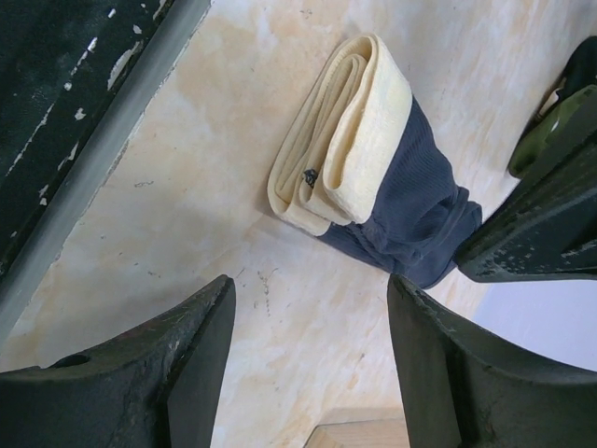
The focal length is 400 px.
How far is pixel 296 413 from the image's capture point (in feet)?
0.891

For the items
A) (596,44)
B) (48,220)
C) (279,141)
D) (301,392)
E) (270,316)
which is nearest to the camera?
(48,220)

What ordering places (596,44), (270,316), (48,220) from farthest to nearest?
(596,44), (270,316), (48,220)

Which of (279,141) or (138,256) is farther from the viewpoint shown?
(279,141)

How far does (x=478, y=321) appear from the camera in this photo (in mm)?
708

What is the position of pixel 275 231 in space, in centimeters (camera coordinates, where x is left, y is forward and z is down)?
(1.0, 17.7, 0.3)

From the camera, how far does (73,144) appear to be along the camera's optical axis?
0.331 feet

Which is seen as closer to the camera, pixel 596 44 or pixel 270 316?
pixel 270 316

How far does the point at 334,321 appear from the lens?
25.9 cm

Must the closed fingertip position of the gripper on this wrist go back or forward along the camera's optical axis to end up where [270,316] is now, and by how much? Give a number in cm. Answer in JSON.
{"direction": "forward", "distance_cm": 5.2}

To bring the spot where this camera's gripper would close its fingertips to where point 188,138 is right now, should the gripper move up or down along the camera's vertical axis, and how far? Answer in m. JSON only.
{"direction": "up", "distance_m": 0.048}

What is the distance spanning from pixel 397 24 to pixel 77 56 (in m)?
0.142

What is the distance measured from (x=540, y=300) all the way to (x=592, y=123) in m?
0.654

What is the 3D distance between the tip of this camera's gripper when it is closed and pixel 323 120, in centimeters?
6.1

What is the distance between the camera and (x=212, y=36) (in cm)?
11.8

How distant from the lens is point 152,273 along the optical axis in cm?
13.6

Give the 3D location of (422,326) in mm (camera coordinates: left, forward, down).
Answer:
(-31, 99, 26)

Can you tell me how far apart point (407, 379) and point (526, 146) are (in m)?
0.411

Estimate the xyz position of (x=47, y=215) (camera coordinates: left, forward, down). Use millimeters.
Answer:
(64, 106, -2)

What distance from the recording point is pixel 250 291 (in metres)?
0.180

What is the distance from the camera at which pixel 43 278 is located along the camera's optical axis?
110 millimetres

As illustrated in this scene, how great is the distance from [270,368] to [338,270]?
66mm

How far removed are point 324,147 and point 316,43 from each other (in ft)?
0.132

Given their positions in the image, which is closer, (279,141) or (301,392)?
(279,141)

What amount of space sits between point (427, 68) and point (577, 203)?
12.5 centimetres

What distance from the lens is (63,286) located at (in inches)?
4.54

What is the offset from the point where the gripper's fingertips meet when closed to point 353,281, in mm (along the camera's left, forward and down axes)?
(-30, 108, 15)
